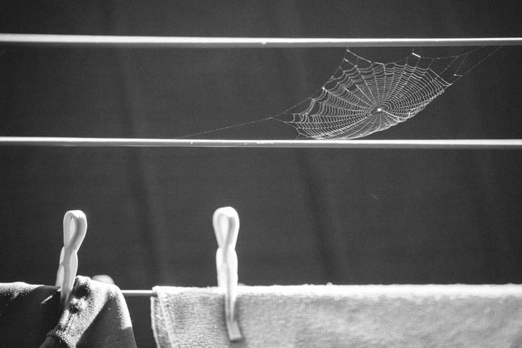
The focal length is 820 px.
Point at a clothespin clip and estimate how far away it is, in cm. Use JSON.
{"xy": [227, 264], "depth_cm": 48.3}
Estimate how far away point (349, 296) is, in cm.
48.8
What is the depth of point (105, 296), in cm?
48.3
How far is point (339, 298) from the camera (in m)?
0.488
